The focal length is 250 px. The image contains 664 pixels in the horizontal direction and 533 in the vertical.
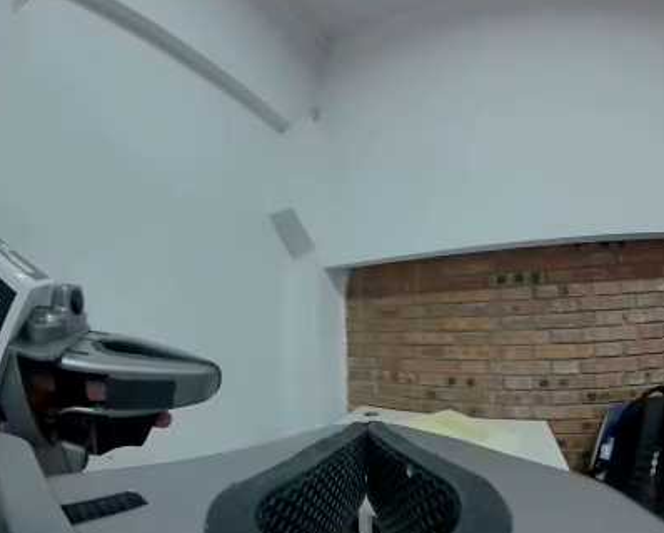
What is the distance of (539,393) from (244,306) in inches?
47.48

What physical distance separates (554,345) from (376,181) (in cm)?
100.2

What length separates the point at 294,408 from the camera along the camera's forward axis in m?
1.037

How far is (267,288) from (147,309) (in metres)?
0.501

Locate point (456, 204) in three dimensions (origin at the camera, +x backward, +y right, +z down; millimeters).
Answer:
(-888, 466, -246)

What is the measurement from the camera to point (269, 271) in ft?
3.669

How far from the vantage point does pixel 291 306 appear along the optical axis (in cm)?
116.6

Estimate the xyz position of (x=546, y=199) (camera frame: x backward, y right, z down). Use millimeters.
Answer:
(-700, 737, -261)

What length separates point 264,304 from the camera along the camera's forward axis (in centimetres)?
106.3

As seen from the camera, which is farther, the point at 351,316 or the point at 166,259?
the point at 351,316

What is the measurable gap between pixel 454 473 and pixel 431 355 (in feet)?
3.384

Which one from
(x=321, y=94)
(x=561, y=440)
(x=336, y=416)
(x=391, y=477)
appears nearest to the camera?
(x=391, y=477)

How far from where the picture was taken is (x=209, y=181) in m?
0.930

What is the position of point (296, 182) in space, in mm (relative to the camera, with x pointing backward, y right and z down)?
(-1139, -165, -379)

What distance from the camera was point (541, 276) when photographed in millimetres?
777

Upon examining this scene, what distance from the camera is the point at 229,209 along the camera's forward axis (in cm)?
99.5

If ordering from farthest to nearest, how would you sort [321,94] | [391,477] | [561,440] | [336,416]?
[321,94] > [336,416] > [561,440] > [391,477]

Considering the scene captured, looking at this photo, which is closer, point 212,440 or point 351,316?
point 212,440

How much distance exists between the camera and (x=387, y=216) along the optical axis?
3.429 feet

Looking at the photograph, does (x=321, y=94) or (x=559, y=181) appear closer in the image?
(x=559, y=181)

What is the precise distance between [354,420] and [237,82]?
1.548 m

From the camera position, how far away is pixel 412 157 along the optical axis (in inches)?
40.65

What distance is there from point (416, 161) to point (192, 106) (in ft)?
3.067
